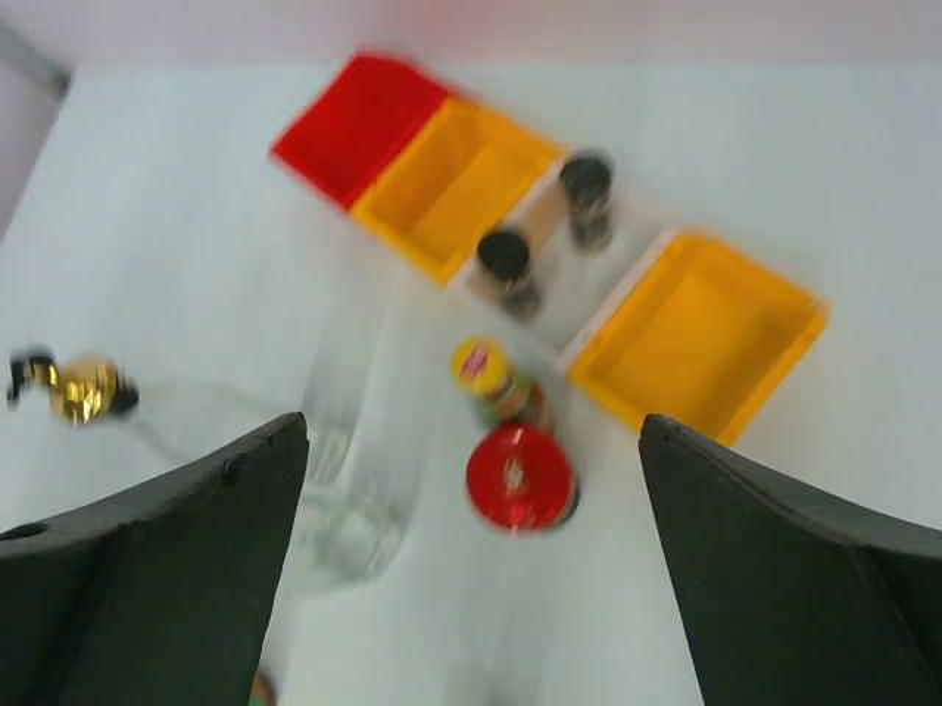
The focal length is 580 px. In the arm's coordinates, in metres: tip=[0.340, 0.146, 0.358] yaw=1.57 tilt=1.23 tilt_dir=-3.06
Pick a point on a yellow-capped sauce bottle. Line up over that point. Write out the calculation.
Yellow-capped sauce bottle: pixel (505, 393)
Spot straight below the gripper: (557, 496)
Offset right in the picture ≈ -0.026 m
Offset up in the picture ≈ 0.058 m
Picture right, in the arm's axes = (cos(yaw), sin(yaw)) = (cos(1.57), sin(1.57)) = (0.001, 1.000)
Picture up, in the arm's axes = (-sin(yaw), cos(yaw)) = (-1.000, 0.001)
Move = offset right * picture right + offset up * picture up = -0.026 * (0.001, 1.000) + 0.058 * (-1.000, 0.001) = (-0.058, -0.026) m
Goal = tip + move = (0.340, 0.146) + (-0.058, -0.026) = (0.282, 0.120) m
Length of the move = sqrt((-0.058)^2 + (-0.026)^2) = 0.064 m
Lined up already (within 0.02 m)? 0.064 >= 0.02, so no
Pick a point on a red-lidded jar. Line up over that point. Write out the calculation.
Red-lidded jar: pixel (521, 477)
Spot straight below the gripper: (557, 496)
Offset right in the picture ≈ -0.021 m
Offset up in the picture ≈ 0.011 m
Picture right, in the arm's axes = (cos(yaw), sin(yaw)) = (cos(1.57), sin(1.57)) = (0.001, 1.000)
Picture up, in the arm's axes = (-sin(yaw), cos(yaw)) = (-1.000, 0.001)
Move = offset right * picture right + offset up * picture up = -0.021 * (0.001, 1.000) + 0.011 * (-1.000, 0.001) = (-0.011, -0.021) m
Goal = tip + move = (0.340, 0.146) + (-0.011, -0.021) = (0.329, 0.125) m
Length of the move = sqrt((-0.011)^2 + (-0.021)^2) = 0.024 m
Lined up already (within 0.02 m)? 0.024 >= 0.02, so no
